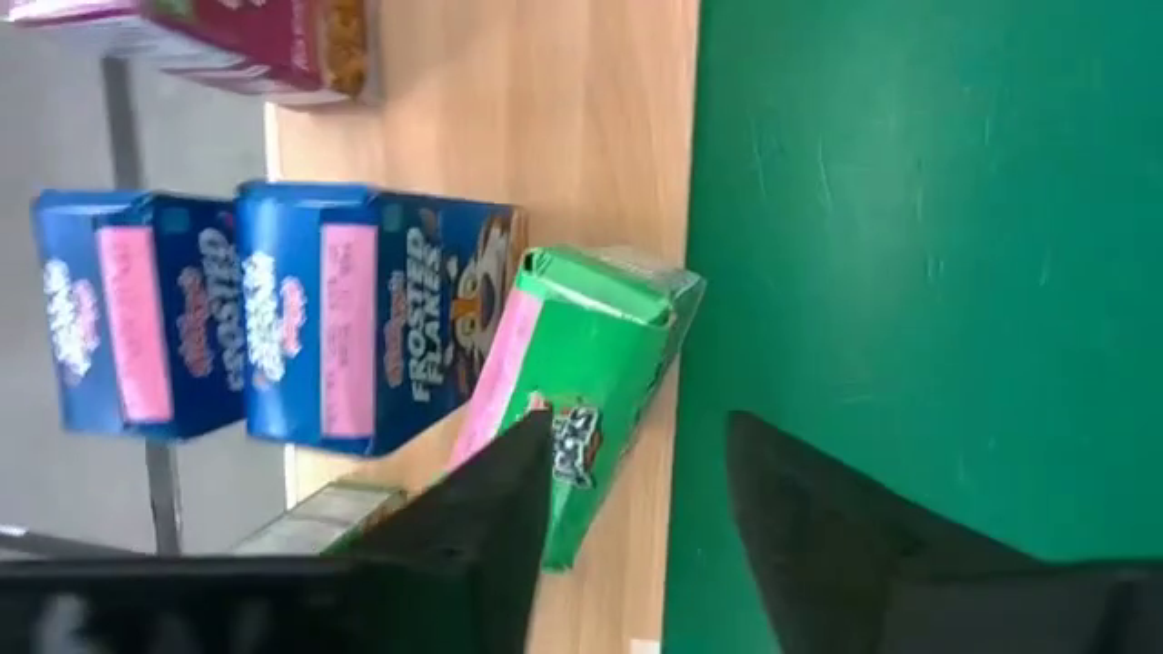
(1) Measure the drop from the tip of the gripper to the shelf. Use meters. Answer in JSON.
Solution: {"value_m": 0.146}
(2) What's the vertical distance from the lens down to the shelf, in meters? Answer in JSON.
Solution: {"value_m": 0.251}
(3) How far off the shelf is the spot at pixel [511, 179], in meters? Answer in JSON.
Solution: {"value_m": 0.000}
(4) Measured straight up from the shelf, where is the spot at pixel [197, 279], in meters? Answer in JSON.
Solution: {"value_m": 0.105}
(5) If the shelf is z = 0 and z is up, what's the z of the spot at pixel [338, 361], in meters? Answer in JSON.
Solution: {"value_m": 0.123}
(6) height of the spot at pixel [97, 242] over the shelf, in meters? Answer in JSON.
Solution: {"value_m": 0.123}
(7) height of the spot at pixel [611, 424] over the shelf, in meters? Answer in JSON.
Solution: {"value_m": 0.124}
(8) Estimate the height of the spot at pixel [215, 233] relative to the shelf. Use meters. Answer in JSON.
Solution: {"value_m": 0.097}
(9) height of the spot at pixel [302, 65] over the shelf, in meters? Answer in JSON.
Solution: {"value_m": 0.053}
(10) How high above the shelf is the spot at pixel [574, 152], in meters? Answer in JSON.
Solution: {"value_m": 0.000}
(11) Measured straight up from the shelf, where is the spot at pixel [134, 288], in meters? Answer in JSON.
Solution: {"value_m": 0.122}
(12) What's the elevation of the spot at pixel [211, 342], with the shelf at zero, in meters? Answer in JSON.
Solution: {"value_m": 0.103}
